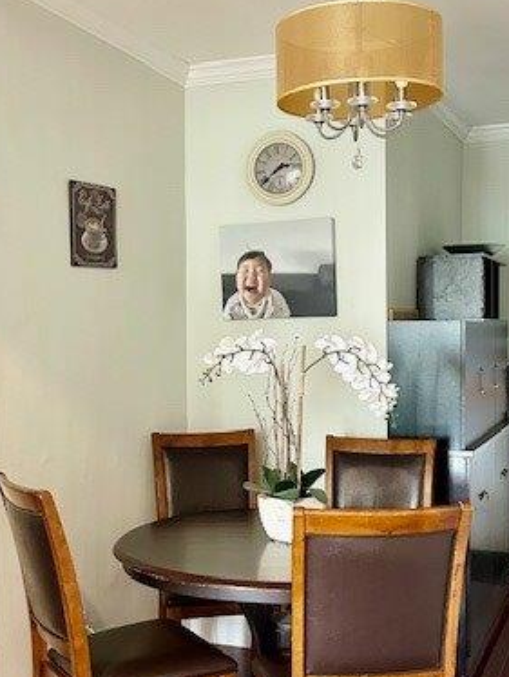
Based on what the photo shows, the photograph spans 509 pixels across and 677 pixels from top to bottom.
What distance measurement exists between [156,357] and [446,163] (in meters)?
1.97

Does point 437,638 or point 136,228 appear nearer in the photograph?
point 437,638

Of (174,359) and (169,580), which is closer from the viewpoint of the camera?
(169,580)

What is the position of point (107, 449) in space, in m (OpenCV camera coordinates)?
(-0.54, 0.41, 3.49)

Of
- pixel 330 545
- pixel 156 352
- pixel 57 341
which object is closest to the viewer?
pixel 330 545

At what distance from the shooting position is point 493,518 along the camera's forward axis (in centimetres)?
414

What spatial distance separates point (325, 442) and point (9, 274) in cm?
148

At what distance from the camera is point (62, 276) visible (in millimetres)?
3248

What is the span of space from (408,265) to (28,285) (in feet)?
5.77

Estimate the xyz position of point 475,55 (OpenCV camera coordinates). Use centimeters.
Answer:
(90, -115, 386)

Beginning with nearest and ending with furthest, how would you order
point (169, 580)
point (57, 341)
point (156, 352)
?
point (169, 580), point (57, 341), point (156, 352)

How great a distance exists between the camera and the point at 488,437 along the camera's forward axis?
4116 mm

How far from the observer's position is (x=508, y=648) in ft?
13.1

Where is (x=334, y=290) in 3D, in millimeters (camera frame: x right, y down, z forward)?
(324, -195, 3853)

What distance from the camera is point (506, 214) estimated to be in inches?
205

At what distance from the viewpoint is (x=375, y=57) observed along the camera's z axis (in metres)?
2.22

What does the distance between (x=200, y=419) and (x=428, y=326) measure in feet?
3.44

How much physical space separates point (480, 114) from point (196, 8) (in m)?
2.10

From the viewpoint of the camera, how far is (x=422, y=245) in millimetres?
4404

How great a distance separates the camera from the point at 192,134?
4078mm

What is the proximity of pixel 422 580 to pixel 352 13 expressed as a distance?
134cm

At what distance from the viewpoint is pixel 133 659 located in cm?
261

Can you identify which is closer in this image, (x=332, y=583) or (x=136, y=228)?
(x=332, y=583)
